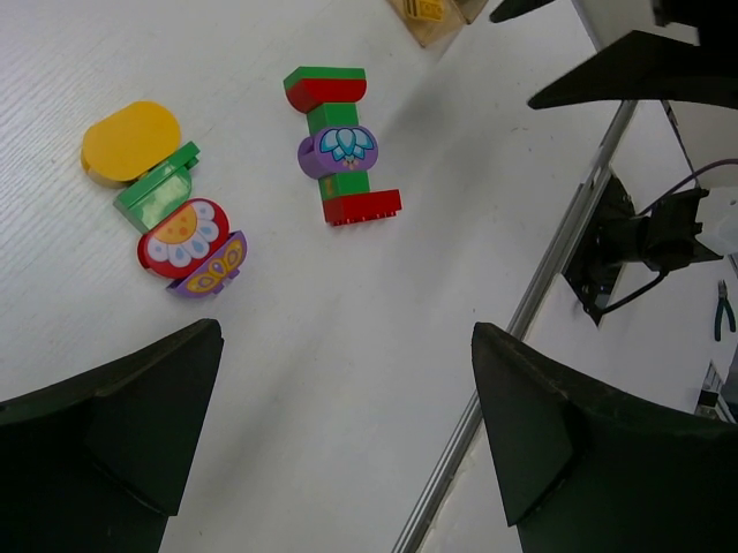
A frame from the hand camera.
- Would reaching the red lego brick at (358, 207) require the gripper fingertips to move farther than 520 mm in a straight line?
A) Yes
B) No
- B)
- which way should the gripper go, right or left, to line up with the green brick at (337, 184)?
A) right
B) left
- B)
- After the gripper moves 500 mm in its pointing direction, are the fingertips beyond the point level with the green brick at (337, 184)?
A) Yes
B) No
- A)
